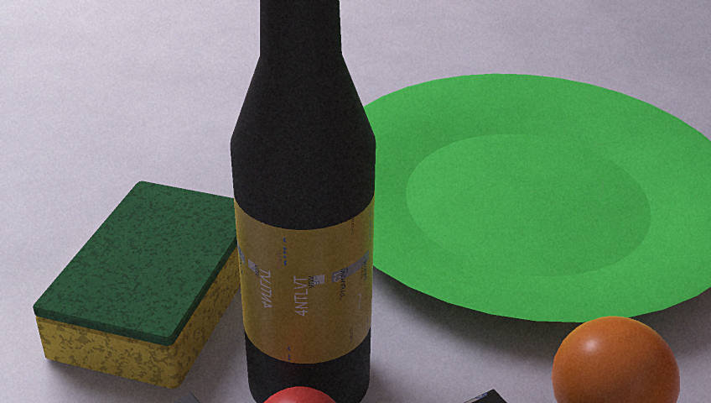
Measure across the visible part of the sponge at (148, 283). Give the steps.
Actual size ≈ 8.0 cm
Edges: (85, 245), (216, 324)
Size in the image = √((216 - 85)² + (324 - 245)²) = 153 px
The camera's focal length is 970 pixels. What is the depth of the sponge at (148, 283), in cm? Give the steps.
Distance = focal length · actual size / size in the image = 970 · 8.0 / 153 = 50.7 cm
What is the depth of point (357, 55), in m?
0.759
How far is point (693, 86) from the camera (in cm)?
72.4
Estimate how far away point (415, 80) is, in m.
0.728
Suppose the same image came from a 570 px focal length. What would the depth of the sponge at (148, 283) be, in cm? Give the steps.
Distance = focal length · actual size / size in the image = 570 · 8.0 / 153 = 29.8 cm
